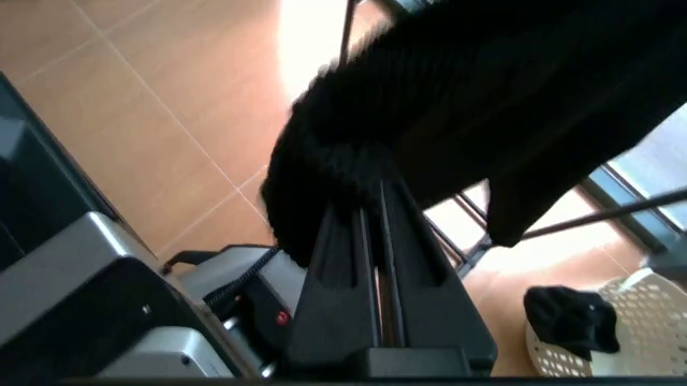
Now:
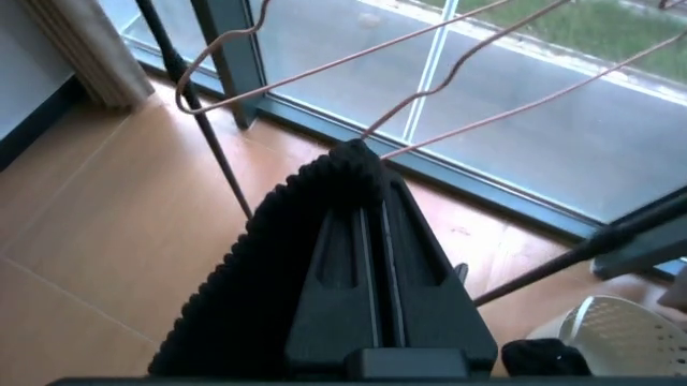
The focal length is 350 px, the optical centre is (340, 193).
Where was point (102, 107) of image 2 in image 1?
out of view
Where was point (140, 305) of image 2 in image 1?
[212, 126]
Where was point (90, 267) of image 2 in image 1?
[176, 77]
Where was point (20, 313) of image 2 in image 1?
[111, 94]
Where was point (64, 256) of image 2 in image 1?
[156, 59]
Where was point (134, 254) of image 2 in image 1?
[218, 80]
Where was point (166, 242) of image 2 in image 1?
[249, 80]
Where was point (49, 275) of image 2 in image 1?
[140, 70]
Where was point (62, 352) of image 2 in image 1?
[138, 139]
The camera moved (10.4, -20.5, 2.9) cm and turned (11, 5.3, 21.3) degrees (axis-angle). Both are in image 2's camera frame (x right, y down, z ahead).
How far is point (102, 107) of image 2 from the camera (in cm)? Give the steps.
Same point in image 1: out of view, so can't triangulate
Depth by eye ≈ 176.1 cm
